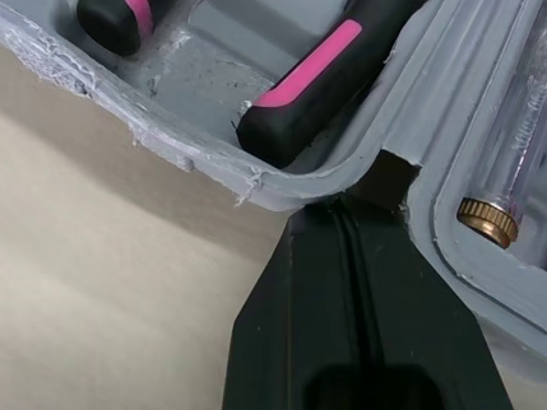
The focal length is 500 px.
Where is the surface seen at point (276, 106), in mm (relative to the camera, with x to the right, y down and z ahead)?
(0, -18, 88)

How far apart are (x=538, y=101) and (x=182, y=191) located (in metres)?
0.078

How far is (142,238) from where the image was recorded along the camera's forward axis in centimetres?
9.7

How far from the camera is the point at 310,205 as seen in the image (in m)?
0.086

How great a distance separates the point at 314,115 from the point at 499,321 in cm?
4.7

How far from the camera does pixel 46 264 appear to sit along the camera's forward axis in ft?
0.306

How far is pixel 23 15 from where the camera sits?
0.282 feet

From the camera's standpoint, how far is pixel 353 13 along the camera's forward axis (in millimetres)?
99

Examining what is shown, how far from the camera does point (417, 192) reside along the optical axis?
8.6cm

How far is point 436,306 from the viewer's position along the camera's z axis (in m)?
0.065

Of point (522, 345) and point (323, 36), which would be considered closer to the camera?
point (522, 345)

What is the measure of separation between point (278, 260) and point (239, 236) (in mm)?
22

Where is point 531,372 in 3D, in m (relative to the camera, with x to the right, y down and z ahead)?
(0.046, 0.030, 0.087)

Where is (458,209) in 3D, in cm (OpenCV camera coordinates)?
(3.3, 0.1, 8.9)

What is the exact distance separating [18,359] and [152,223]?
0.032 metres

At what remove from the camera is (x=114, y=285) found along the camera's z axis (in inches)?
3.70

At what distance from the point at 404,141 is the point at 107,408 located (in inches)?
2.73

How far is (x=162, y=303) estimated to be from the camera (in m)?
0.094

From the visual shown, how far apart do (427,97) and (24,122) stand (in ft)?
0.260
